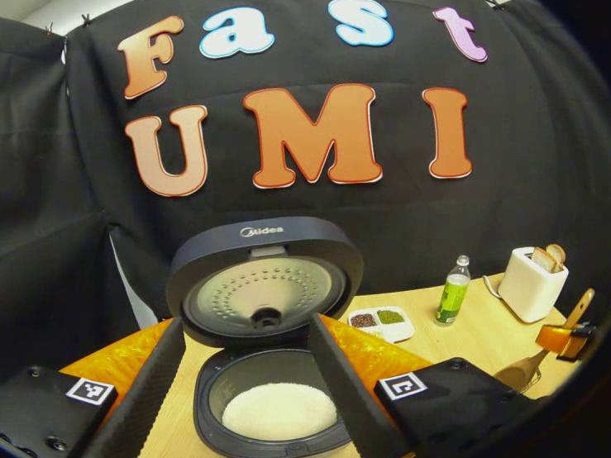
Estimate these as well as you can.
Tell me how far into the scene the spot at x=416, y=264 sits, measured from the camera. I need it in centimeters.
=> 82.9 cm.
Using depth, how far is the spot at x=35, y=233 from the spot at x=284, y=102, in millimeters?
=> 870 mm.
